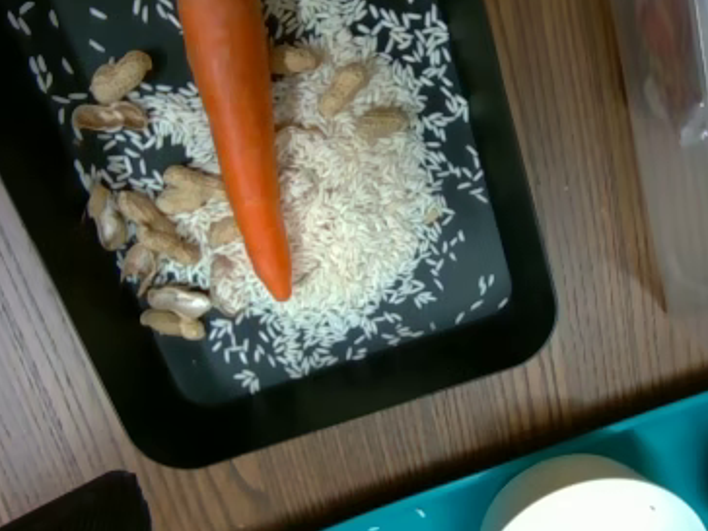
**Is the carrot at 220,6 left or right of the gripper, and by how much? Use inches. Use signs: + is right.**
-3.2

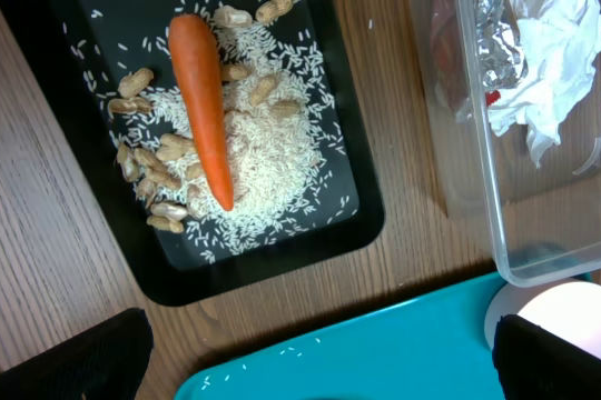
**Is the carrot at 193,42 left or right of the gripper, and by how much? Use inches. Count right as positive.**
-3.3

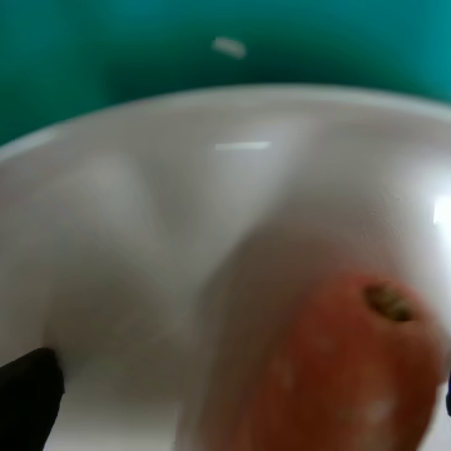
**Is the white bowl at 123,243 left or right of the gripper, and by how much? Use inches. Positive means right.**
-1.0

